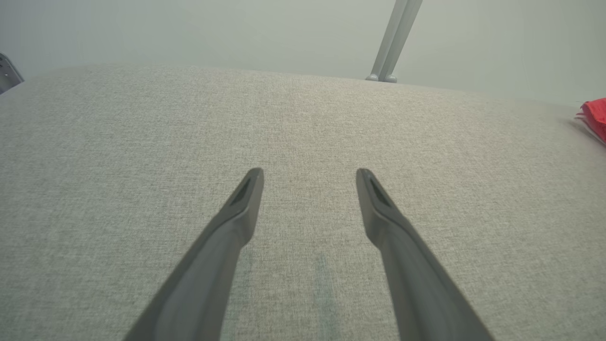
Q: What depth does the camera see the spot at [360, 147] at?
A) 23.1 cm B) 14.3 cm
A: A) 23.1 cm
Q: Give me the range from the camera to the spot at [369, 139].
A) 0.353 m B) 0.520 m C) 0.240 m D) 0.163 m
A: C) 0.240 m
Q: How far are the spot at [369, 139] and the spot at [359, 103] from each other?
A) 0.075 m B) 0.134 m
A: A) 0.075 m
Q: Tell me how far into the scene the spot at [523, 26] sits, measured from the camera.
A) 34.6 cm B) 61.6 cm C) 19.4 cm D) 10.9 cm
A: B) 61.6 cm
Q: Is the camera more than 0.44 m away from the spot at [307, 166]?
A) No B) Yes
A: A) No
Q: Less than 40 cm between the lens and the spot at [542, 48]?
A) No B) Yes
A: A) No
